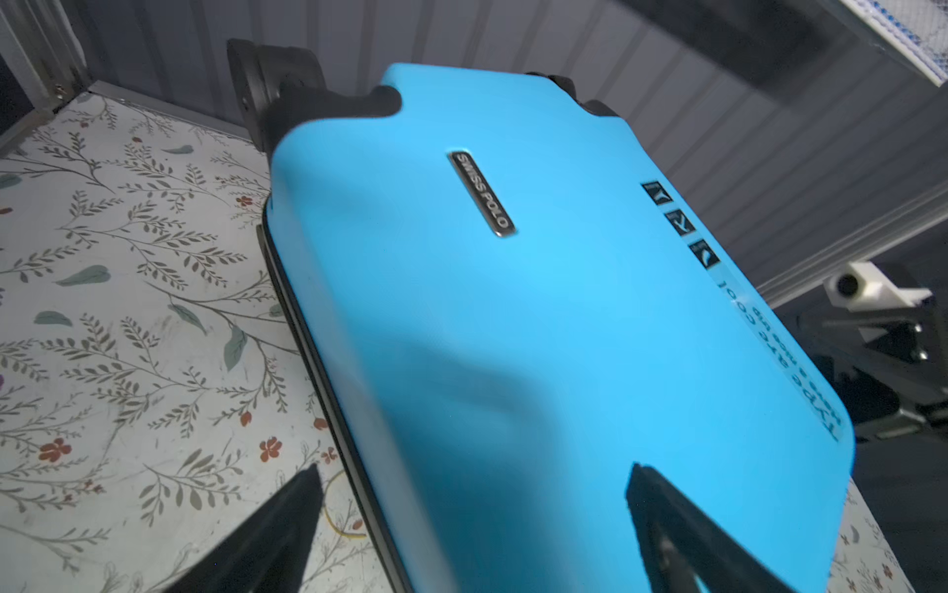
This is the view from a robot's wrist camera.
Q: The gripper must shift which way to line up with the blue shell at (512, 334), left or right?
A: right
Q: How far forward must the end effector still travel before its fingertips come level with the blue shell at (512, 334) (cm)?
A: 6.2
